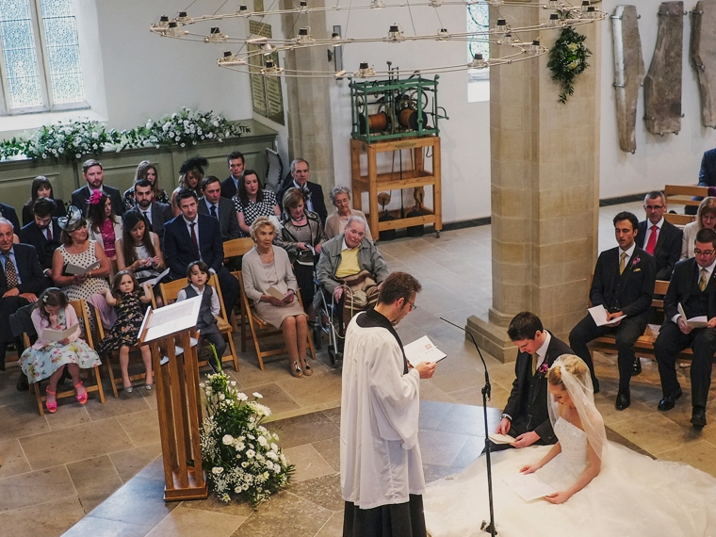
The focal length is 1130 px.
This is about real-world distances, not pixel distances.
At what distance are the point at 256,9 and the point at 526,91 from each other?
567cm

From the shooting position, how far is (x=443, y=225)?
1285 cm

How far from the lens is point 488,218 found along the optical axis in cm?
1309

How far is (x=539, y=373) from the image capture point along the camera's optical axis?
21.6 ft

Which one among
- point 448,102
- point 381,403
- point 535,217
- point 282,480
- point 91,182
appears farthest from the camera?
point 448,102

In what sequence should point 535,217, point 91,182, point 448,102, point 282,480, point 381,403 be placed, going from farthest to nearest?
point 448,102
point 91,182
point 535,217
point 282,480
point 381,403

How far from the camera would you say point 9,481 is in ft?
23.9

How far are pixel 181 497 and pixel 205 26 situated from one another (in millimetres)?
7621

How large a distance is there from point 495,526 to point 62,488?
2.89m

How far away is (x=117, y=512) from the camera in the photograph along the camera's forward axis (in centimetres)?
674

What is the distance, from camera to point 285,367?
9.03 m

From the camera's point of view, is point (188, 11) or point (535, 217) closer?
point (535, 217)

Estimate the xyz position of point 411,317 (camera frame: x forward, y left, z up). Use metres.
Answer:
(10.06, -0.48, -0.44)

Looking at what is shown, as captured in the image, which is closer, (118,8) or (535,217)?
(535,217)

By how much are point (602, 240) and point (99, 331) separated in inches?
222

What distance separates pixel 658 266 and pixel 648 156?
5.30 meters

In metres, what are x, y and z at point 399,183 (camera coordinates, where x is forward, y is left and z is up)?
(12.12, -0.45, 0.91)

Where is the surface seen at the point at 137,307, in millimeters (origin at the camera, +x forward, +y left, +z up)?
(8740, 1676, -298)

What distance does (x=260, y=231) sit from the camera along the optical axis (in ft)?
28.7

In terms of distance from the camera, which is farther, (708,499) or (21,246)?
(21,246)

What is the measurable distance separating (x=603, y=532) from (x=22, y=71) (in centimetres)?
988

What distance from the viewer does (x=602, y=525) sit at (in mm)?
5649

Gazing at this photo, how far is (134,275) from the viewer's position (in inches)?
361
